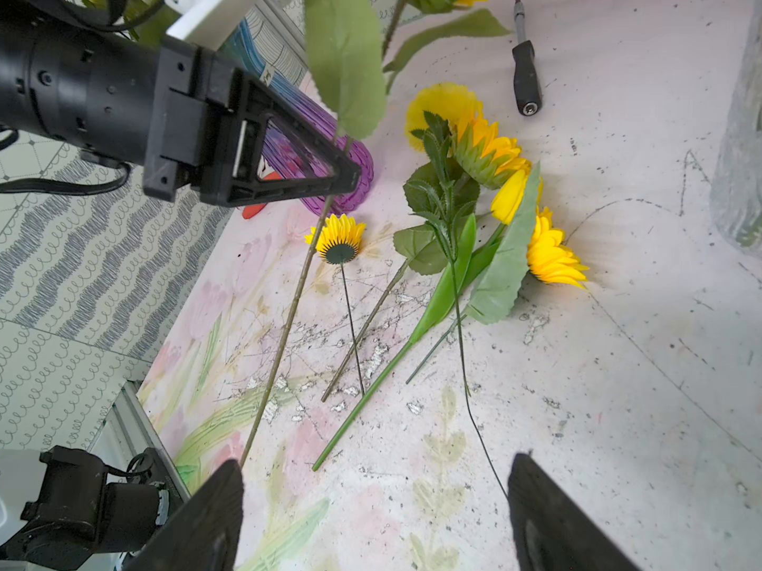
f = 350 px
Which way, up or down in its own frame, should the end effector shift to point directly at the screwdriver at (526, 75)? In the tool frame, the vertical direction toward the screwdriver at (526, 75) is up.
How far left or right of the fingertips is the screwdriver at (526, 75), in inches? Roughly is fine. Something like 6 in to the right.
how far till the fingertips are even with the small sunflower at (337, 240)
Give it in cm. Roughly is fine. 31 cm more.
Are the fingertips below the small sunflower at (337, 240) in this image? Yes.
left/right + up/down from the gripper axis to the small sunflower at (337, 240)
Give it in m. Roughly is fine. You'd move 0.04 m to the left and 0.06 m down.
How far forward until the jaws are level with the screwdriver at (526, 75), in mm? I'd say 327 mm.
